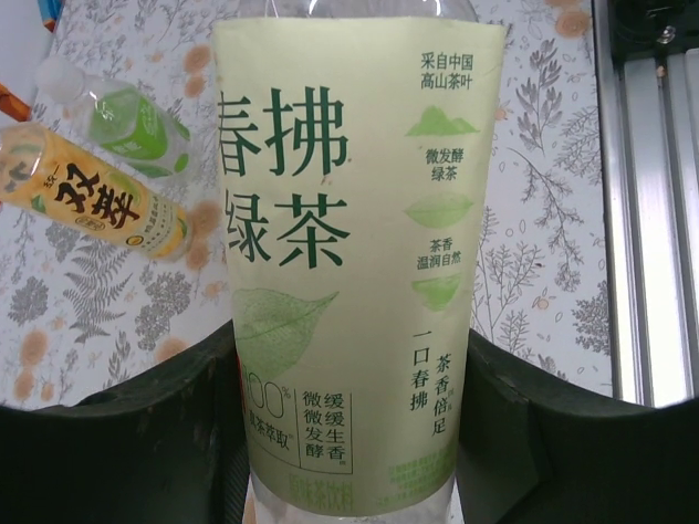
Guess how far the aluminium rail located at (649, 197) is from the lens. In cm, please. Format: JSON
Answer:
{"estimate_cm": 32.7}
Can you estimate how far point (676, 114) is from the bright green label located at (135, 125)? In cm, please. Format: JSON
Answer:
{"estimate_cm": 45.1}
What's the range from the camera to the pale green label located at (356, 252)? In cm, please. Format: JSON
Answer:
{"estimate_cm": 7.7}
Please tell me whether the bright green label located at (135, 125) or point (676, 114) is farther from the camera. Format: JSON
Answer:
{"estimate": "bright green label located at (135, 125)"}
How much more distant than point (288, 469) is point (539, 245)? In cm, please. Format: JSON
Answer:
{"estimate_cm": 24.7}
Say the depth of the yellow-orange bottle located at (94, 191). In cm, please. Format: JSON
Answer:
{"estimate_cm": 33.7}
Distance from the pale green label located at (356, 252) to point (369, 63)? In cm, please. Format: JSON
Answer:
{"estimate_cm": 3.1}
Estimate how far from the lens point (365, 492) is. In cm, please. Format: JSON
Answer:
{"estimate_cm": 9.3}
